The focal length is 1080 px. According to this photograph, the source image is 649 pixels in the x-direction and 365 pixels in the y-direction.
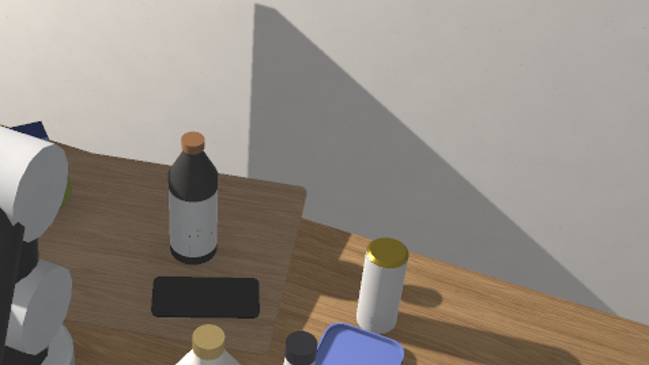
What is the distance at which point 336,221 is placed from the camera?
6.340 ft

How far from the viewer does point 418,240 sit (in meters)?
1.892

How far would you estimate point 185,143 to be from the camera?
1363 mm

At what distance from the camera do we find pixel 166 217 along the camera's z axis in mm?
1544

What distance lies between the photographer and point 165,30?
1799 millimetres

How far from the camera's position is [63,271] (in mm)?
1228

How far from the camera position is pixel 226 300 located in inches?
56.00

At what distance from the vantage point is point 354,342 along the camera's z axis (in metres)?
1.395

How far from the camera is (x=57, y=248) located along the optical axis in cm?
147.9
